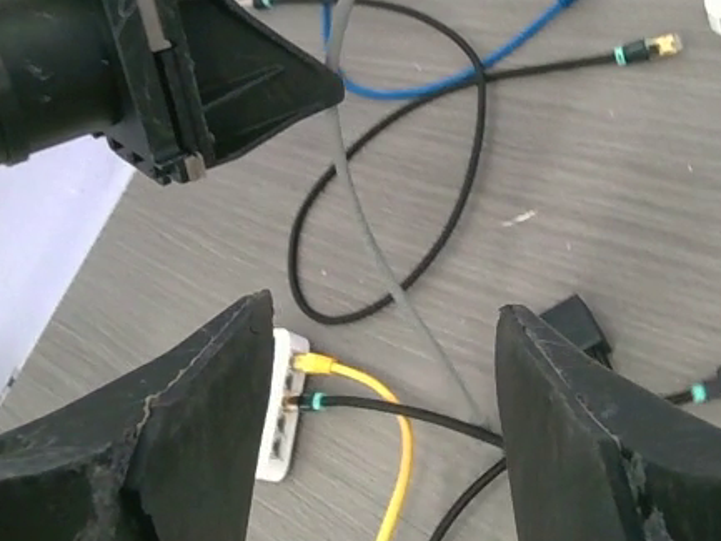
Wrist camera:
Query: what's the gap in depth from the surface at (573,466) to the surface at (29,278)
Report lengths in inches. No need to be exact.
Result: about 27 in
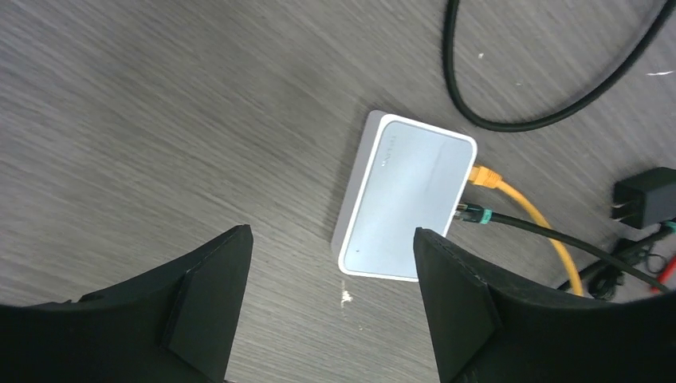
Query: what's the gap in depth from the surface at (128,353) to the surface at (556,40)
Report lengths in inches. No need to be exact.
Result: about 7 in
